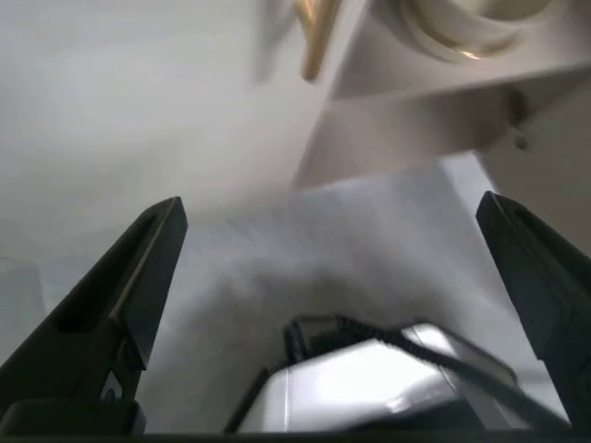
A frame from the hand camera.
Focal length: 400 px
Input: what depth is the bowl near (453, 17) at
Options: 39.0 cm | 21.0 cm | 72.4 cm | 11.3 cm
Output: 39.0 cm
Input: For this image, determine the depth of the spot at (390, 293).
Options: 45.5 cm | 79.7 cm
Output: 79.7 cm
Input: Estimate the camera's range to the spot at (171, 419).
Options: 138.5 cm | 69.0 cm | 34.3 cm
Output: 69.0 cm
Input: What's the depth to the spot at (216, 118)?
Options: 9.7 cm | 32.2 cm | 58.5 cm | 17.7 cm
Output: 32.2 cm
